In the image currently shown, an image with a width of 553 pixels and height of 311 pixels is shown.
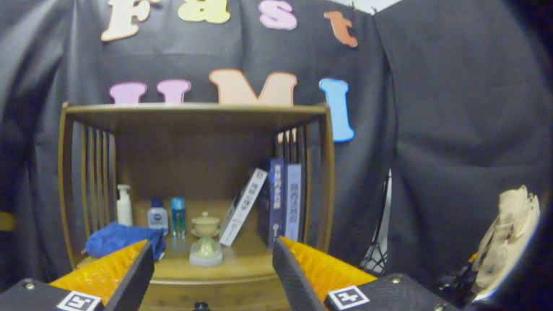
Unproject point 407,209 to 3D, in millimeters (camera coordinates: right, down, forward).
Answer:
(711, 312, 1075)

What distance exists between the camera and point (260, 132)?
0.758m

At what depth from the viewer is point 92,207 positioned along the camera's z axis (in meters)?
0.421

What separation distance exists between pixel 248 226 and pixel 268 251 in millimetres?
210

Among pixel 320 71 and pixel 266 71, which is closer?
pixel 266 71

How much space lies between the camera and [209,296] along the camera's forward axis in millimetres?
390

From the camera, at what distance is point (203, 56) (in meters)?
0.824

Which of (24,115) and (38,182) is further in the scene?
(38,182)

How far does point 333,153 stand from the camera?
48.6 centimetres

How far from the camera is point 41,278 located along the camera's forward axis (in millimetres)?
414

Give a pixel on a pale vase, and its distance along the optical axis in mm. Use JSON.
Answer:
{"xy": [206, 241], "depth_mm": 491}

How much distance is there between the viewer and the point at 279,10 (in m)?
1.009

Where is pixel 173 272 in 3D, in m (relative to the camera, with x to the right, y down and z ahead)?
(-0.195, 0.283, 0.400)

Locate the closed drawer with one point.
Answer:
(179,299)

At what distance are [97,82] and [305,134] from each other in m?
0.796

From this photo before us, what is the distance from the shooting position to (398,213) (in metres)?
1.105

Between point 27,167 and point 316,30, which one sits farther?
point 316,30

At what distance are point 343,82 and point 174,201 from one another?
3.029 ft

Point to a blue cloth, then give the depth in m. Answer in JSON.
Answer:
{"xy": [121, 239], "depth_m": 0.408}

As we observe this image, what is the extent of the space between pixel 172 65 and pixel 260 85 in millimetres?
354
